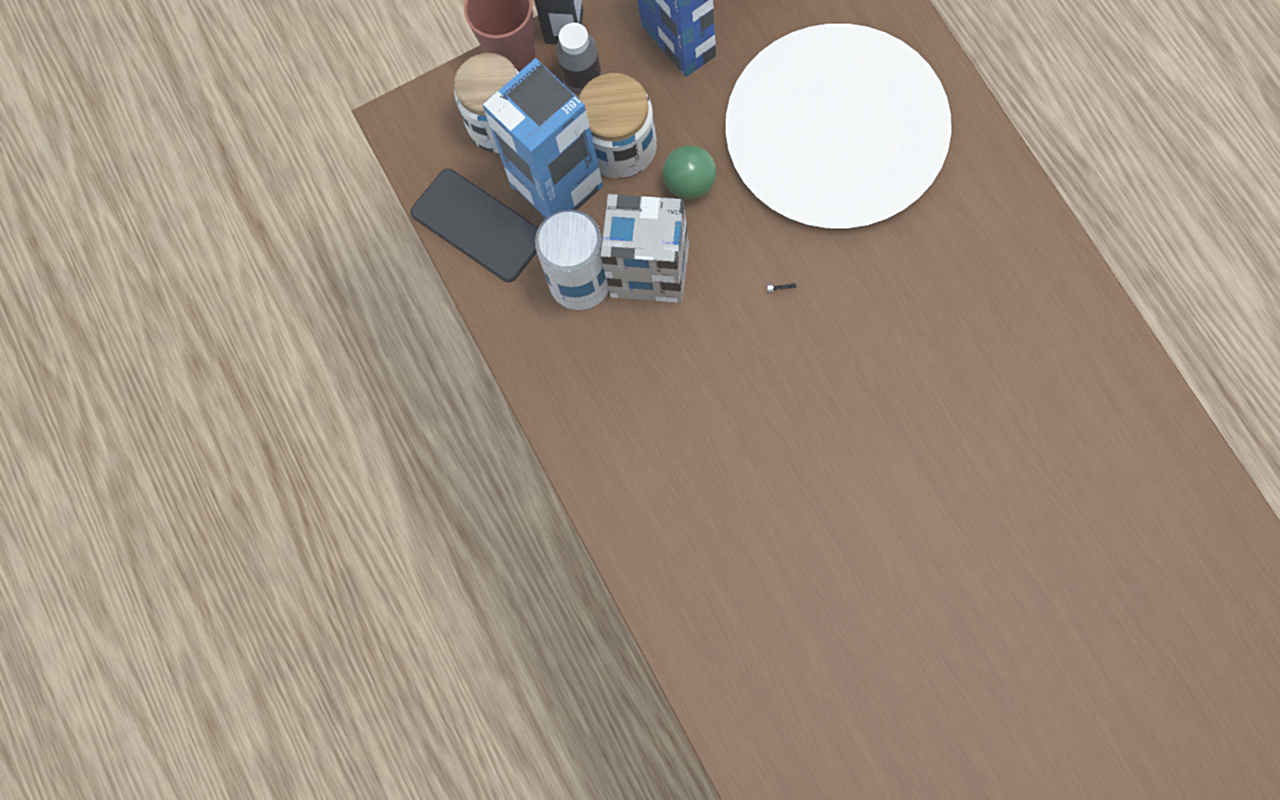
closer one? the point at column 71, row 382 / the ball at column 689, row 172
A. the point at column 71, row 382
B. the ball at column 689, row 172
B.

distance from the box at column 544, row 141 to the point at column 71, row 382?
A. 1.13 m
B. 2.44 m
A.

How far into the scene is the plate at column 838, row 125, counting from the camera?
A. 1.16 m
B. 0.46 m
C. 0.73 m
D. 1.83 m
D.

